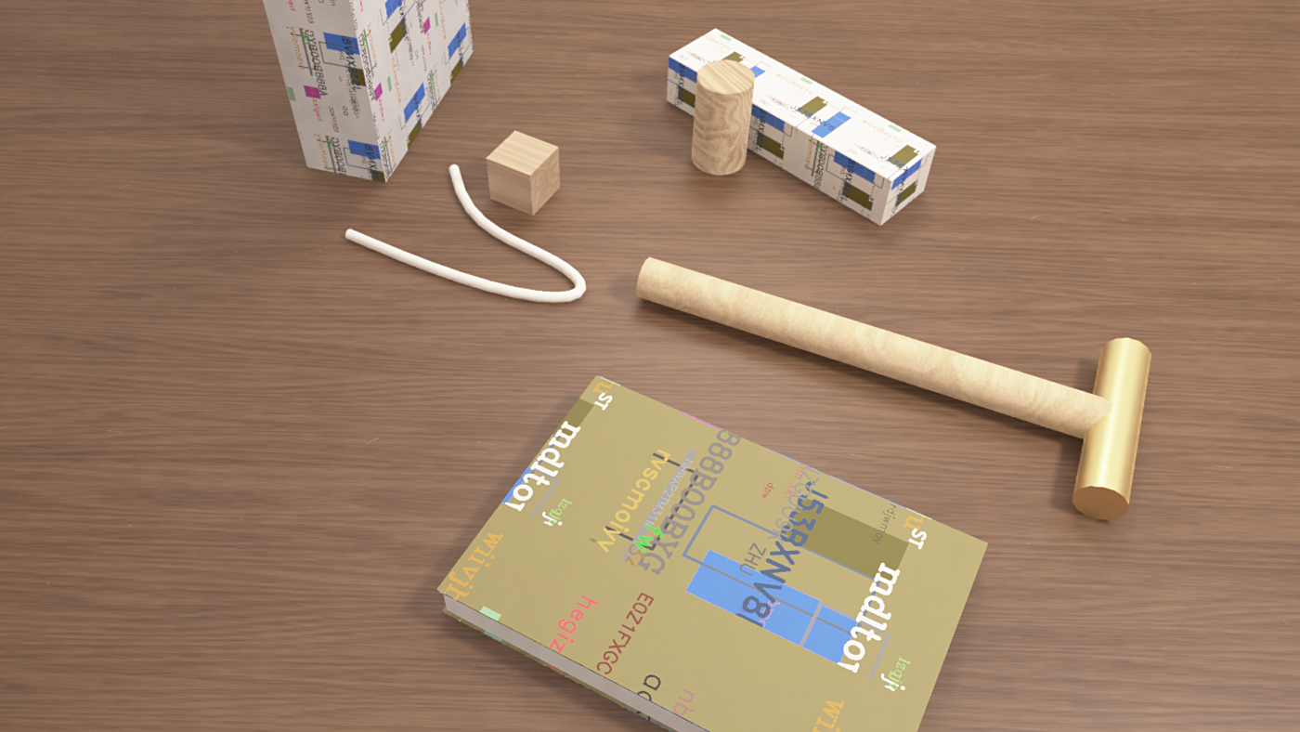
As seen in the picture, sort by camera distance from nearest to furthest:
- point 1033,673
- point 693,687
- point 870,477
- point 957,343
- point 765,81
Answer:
point 693,687, point 1033,673, point 870,477, point 957,343, point 765,81

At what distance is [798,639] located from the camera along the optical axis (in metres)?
0.492

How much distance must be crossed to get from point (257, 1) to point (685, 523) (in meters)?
0.594

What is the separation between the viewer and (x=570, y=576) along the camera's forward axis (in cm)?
51.0

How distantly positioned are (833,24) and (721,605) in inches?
21.16

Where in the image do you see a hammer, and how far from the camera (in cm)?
(944,373), 59.9 cm

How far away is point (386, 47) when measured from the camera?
68.1 cm

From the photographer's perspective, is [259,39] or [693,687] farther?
[259,39]

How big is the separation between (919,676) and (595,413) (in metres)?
0.207

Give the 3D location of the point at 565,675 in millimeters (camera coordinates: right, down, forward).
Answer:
(-39, 142, 500)

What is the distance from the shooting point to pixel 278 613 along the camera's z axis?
1.697 feet

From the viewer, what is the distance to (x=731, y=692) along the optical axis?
475mm

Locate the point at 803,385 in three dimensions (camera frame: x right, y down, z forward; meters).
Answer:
(0.087, 0.011, 0.619)

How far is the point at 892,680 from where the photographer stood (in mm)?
481

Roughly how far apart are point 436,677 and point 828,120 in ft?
1.422

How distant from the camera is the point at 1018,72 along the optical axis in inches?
32.57

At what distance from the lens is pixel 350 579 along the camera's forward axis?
1.740ft

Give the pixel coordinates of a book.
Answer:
(714, 578)

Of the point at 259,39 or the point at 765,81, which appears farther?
the point at 259,39
